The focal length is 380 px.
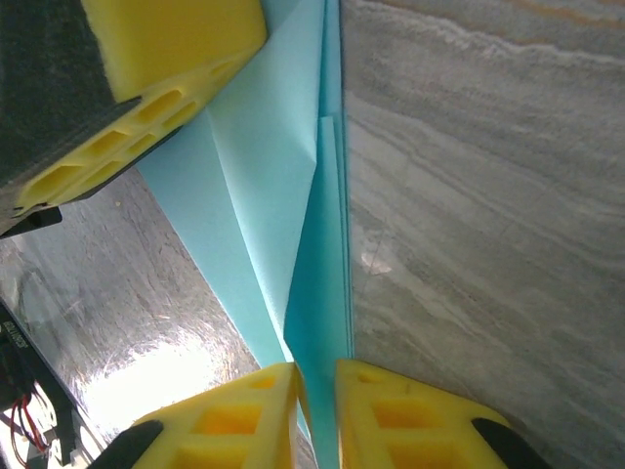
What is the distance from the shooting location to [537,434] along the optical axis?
0.07 metres

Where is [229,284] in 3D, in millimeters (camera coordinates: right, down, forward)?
(-26, 15, 116)

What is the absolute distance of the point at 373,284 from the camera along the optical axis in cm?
8.3

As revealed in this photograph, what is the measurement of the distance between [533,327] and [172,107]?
80 mm

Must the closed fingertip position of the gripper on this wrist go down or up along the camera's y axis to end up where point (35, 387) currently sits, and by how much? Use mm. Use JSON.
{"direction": "down", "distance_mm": 86}

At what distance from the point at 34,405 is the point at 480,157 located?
397 mm

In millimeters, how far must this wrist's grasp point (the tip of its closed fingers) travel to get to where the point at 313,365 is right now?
4

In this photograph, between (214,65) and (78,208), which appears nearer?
(214,65)

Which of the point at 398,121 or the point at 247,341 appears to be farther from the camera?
the point at 247,341

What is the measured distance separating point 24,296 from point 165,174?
256 millimetres

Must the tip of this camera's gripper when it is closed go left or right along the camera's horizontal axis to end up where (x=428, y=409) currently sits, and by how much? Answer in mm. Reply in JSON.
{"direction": "right", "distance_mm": 20}

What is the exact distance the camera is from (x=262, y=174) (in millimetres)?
93

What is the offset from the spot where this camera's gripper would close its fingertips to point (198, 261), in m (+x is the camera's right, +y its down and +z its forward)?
(-0.038, -0.027, 0.030)

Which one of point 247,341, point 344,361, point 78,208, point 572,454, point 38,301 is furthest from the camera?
point 38,301

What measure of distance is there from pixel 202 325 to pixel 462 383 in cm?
8.9

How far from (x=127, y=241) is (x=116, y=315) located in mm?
47

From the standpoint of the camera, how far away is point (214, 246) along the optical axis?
11.6cm

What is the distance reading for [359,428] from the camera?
0.06m

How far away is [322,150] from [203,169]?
4.3cm

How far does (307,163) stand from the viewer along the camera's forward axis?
0.08m

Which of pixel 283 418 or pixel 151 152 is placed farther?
pixel 151 152

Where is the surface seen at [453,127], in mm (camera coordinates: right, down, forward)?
(24, -18, 65)

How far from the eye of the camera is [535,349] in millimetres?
64

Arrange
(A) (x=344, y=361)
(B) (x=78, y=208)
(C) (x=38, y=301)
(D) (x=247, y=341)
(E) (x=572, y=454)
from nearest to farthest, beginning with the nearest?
1. (E) (x=572, y=454)
2. (A) (x=344, y=361)
3. (D) (x=247, y=341)
4. (B) (x=78, y=208)
5. (C) (x=38, y=301)

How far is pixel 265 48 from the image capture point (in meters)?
0.08

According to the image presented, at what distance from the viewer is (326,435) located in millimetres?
99

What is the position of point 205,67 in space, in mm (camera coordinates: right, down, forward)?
(-20, -31, 70)
